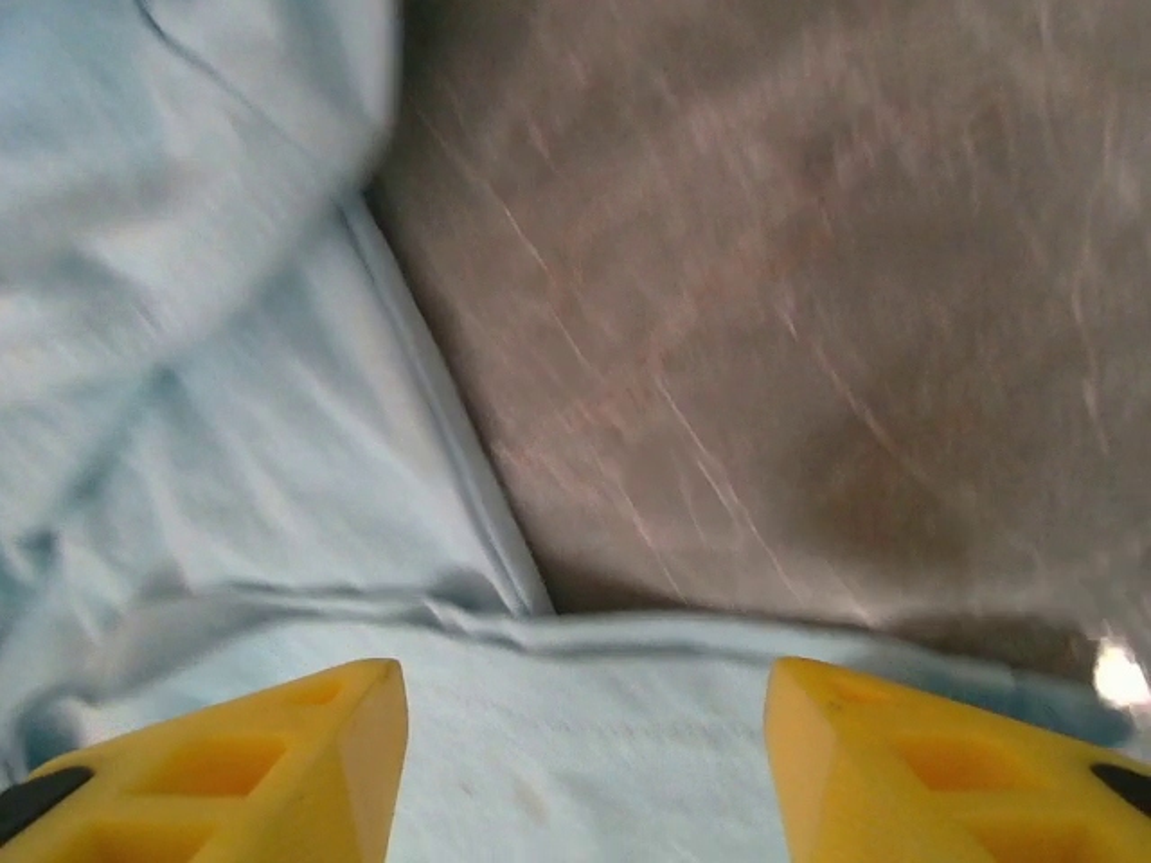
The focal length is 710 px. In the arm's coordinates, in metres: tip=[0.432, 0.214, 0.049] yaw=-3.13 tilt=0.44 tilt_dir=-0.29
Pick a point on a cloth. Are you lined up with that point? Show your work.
Cloth: pixel (249, 495)
Going straight down, the gripper lands at: (658, 580)
Gap right in the picture ≈ -0.091 m
Gap up in the picture ≈ 0.001 m
Picture right, in the arm's axes = (cos(yaw), sin(yaw)) = (cos(-3.13), sin(-3.13)) = (-1.000, -0.012)
Picture up, in the arm's axes = (-sin(yaw), cos(yaw)) = (0.012, -1.000)
Move = gap right × picture right + gap up × picture up = -0.091 × (-1.000, -0.012) + 0.001 × (0.012, -1.000) = (0.091, 0.000) m
New position = tip + move = (0.432, 0.214) + (0.091, 0.000) = (0.523, 0.214) m
Distance to move = √(0.091² + 0.000²) = 0.091 m
Lined up (within 0.02 m)? 0.091 ≥ 0.02, so no
